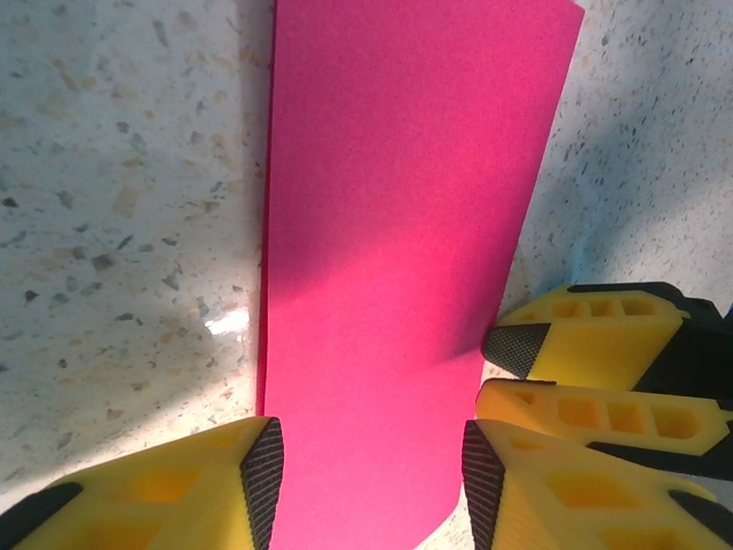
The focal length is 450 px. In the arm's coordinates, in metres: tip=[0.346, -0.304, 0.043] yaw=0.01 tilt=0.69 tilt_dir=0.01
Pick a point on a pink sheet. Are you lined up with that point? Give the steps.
Pink sheet: pixel (414, 105)
Going straight down, the gripper lands at: (297, 366)
Gap right in the picture ≈ 0.037 m
Gap up in the picture ≈ 0.061 m
Picture right, in the arm's axes = (cos(yaw), sin(yaw)) = (cos(0.01), sin(0.01)) = (1.000, 0.010)
Picture up, in the arm's axes = (-sin(yaw), cos(yaw)) = (-0.010, 1.000)
Move = gap right * picture right + gap up * picture up = 0.037 * (1.000, 0.010) + 0.061 * (-0.010, 1.000) = (0.036, 0.061) m
Target = tip + move = (0.346, -0.304) + (0.036, 0.061) = (0.382, -0.243) m
Distance to move = sqrt(0.036^2 + 0.061^2) = 0.071 m
Lined up (within 0.02 m)? 0.071 >= 0.02, so no
